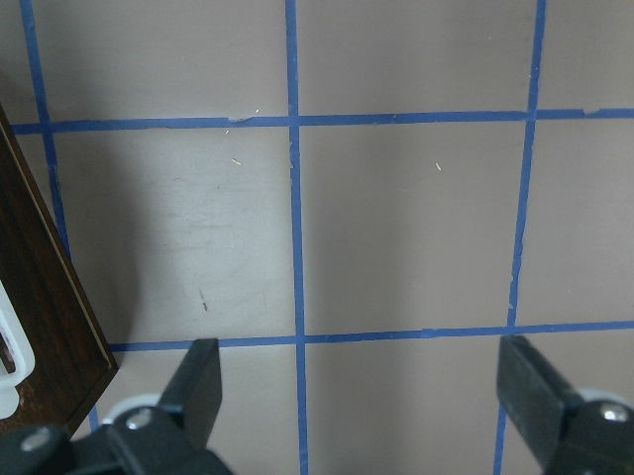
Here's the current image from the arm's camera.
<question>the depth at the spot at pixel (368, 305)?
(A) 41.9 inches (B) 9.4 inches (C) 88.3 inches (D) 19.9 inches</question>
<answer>D</answer>
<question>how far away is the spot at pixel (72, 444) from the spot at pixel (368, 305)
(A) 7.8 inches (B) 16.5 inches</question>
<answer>B</answer>
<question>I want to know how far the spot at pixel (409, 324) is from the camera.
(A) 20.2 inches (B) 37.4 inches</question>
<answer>A</answer>
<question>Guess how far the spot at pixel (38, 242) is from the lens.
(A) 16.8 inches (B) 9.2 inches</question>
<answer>A</answer>
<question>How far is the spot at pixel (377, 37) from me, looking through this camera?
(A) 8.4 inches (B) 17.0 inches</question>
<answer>B</answer>
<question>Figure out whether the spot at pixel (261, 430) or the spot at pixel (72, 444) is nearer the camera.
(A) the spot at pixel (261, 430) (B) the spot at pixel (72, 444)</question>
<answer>B</answer>
